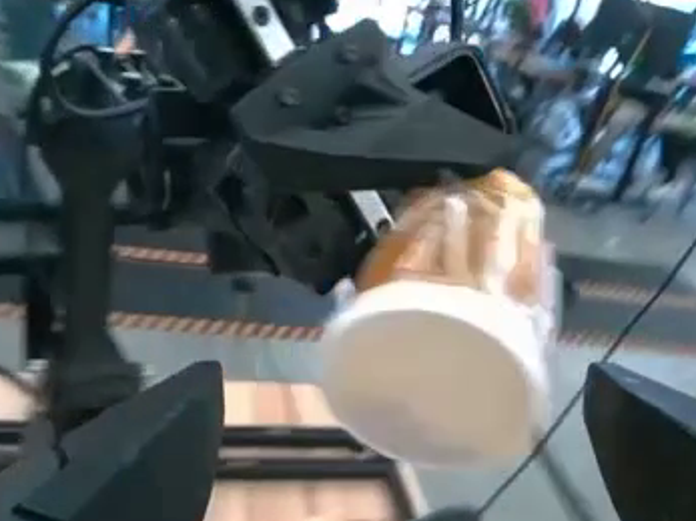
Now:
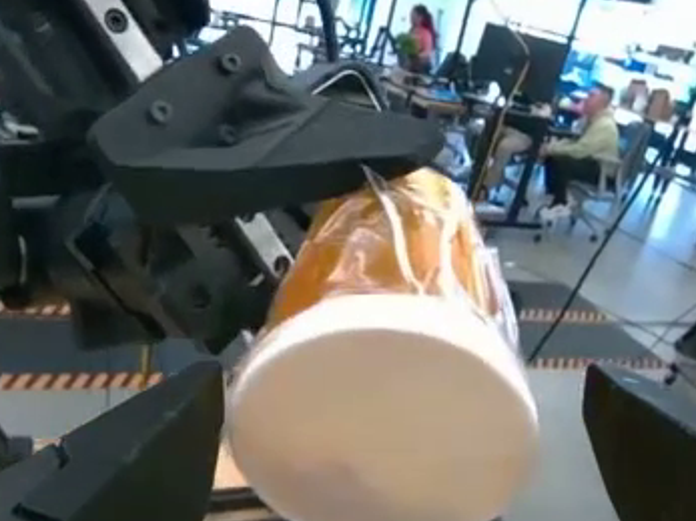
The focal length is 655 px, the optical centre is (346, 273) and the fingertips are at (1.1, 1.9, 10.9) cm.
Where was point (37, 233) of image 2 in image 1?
[182, 170]
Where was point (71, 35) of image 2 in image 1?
[222, 24]
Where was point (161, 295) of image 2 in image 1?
[281, 244]
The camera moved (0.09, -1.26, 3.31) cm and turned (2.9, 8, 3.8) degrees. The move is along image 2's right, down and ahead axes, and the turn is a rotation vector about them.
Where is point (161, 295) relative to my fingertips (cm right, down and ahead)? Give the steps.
In image 1: (281, 244)
Lens distortion: small
Corrected for the turn = (281, 244) rotated by (-2.9, -8, -3.8) degrees = (186, 284)
Disparity in x = 186 - 161 = 25 px
Pixels from centre = 186 - 346 = -160 px
Depth = (focal length · move right - pixels from centre · move ahead) / disparity = (655 · 0.09 - (-160) · 3.31) / 25 = (58.95 - (-529.6)) / 25 = 588.55 / 25 = 23.5 cm
Right of the camera = (x - centre x) · depth / focal length = (161 - 346) · 23.5 / 655 = -6.6 cm
Down from the camera = (y - centre y) · depth / focal length = (295 - 273) · 23.5 / 655 = 0.8 cm
From the fingertips = (right, down, depth) - fingertips = (-6.6, 0.8, 23.5) - (1.1, 1.9, 10.9) = (-7.7, -1.1, 12.6) cm
Between the fingers? no
